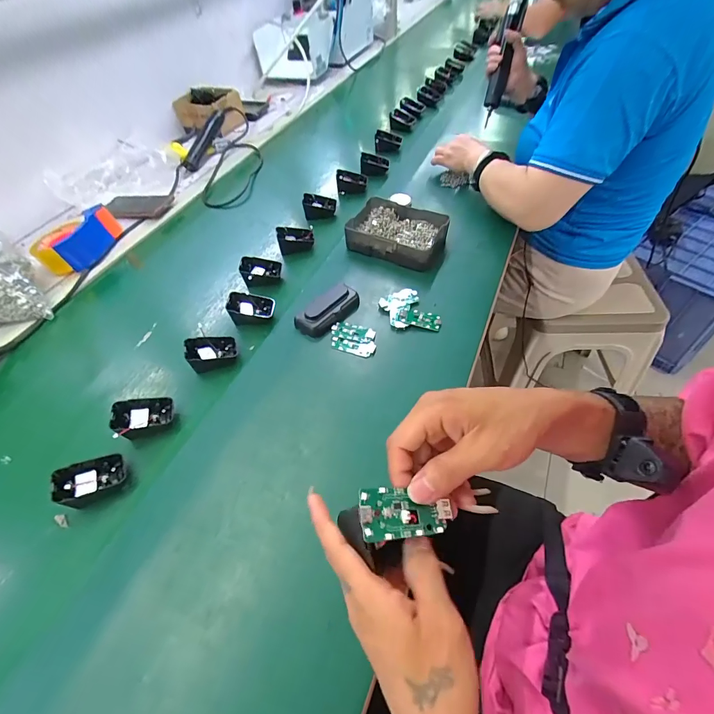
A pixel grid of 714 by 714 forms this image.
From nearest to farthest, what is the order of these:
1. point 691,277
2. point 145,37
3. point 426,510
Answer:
point 426,510 < point 691,277 < point 145,37

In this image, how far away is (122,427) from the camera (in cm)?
45.5

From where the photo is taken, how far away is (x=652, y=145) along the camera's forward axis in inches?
22.11

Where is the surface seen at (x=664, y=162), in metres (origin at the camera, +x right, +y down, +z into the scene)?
(0.495, -0.313, 0.599)

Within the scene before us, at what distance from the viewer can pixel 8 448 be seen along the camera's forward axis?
22.13 inches

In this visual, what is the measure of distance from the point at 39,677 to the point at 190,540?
164mm

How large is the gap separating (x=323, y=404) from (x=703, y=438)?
376 mm

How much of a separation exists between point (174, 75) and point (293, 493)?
157.8cm

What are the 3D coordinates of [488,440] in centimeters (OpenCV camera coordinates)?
(8.6, 5.5, 24.3)

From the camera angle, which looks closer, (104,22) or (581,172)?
(581,172)

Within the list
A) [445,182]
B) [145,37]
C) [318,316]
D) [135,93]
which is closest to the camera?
[318,316]

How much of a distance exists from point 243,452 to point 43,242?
0.63 metres

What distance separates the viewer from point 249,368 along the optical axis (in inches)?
21.30

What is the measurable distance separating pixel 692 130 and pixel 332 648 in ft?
2.73

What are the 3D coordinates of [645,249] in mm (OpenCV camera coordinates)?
(919, -345, 1186)

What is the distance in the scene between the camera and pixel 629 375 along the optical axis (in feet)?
3.21

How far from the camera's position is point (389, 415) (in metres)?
0.49

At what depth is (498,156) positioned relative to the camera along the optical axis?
67.8 centimetres

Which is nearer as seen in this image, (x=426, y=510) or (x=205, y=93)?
(x=426, y=510)

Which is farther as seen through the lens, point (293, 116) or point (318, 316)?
point (293, 116)

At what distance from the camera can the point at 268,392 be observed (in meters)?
0.51

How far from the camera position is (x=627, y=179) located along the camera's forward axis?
61.5cm

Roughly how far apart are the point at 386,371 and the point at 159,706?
0.41m
